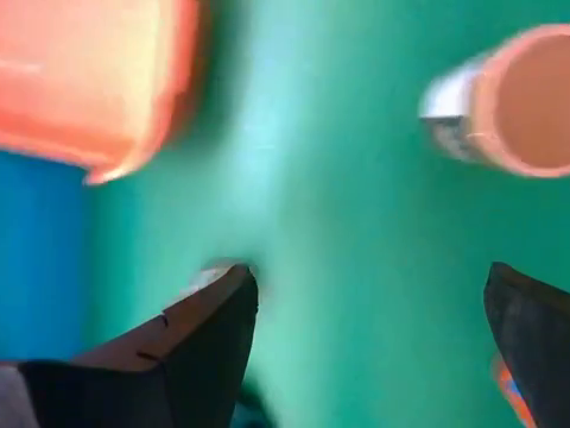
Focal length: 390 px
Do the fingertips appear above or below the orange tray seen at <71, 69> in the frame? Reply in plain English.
The fingertips appear below the orange tray seen at <71, 69> in the frame.
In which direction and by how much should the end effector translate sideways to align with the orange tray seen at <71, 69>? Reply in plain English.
Lining my fingers up with the orange tray seen at <71, 69> takes a sideways move of 18.1 cm left.
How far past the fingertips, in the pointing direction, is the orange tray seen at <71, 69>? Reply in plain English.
Along the gripper's pointing direction, the orange tray seen at <71, 69> lies ahead of the fingertips by 16.6 cm.
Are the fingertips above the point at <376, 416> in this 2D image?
Yes.
